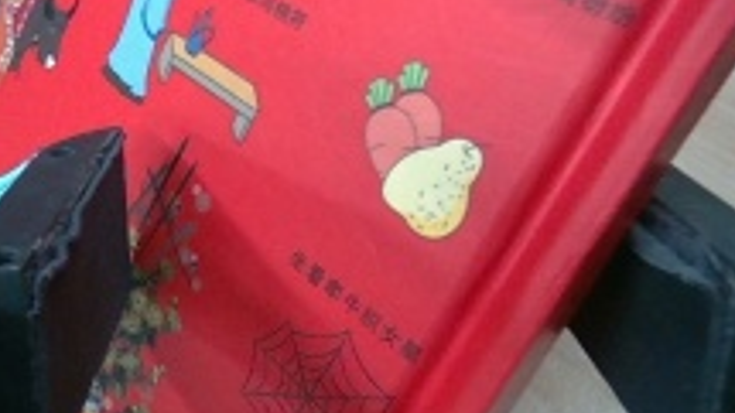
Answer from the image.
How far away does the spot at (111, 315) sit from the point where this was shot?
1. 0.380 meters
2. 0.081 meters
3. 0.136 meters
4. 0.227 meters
2.
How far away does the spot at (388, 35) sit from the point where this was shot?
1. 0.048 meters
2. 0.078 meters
2.
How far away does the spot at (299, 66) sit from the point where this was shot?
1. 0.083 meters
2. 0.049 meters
1.
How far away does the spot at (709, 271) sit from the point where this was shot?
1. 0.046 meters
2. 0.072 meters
2.
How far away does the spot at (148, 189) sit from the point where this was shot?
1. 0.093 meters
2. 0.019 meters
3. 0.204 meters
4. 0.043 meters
1.
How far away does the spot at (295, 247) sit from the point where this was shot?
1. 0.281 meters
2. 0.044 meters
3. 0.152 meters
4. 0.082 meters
4.
